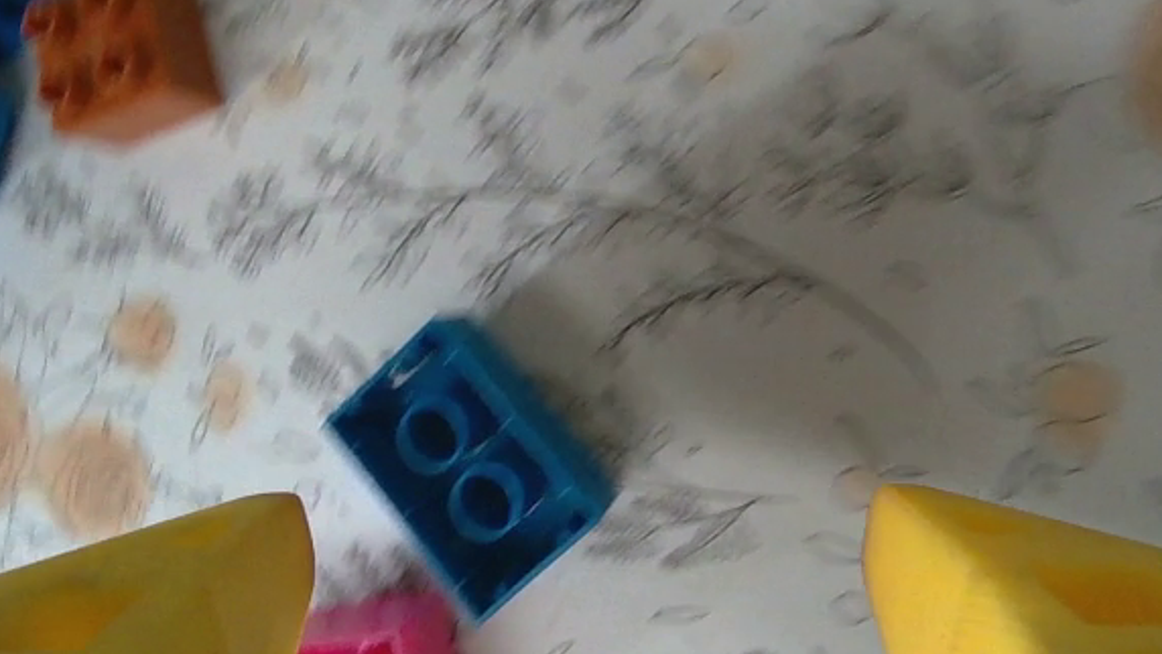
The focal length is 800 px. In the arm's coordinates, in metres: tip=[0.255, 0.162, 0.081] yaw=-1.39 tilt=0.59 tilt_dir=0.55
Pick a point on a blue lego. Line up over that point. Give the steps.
Blue lego: at (494, 486)
Where the gripper would land: (665, 438)
Gap right in the image ~ -0.031 m
Gap up in the image ~ -0.008 m
Image right, in the arm's axes = (cos(yaw), sin(yaw)) = (cos(-1.39), sin(-1.39)) = (0.180, -0.984)
Image up, in the arm's axes = (-sin(yaw), cos(yaw)) = (0.984, 0.180)
Move = gap right * image right + gap up * image up = -0.031 * (0.180, -0.984) + (-0.008) * (0.984, 0.180) = (-0.013, 0.029) m
Target = tip + move = (0.255, 0.162) + (-0.013, 0.029) = (0.242, 0.191) m
Distance to move = sqrt((-0.013)**2 + 0.029**2) = 0.032 m
Lined up to begin with (within 0.02 m)? 0.032 >= 0.02, so no
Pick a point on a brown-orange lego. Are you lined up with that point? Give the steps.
Brown-orange lego: at (122, 53)
Where the gripper would land: (665, 438)
Gap right in the image ~ -0.112 m
Gap up in the image ~ 0.082 m
Image right, in the arm's axes = (cos(yaw), sin(yaw)) = (cos(-1.39), sin(-1.39)) = (0.180, -0.984)
Image up, in the arm's axes = (-sin(yaw), cos(yaw)) = (0.984, 0.180)
Move = gap right * image right + gap up * image up = -0.112 * (0.180, -0.984) + 0.082 * (0.984, 0.180) = (0.061, 0.125) m
Target = tip + move = (0.255, 0.162) + (0.061, 0.125) = (0.316, 0.287) m
Distance to move = sqrt(0.061**2 + 0.125**2) = 0.139 m
Lined up (within 0.02 m)? 0.139 >= 0.02, so no
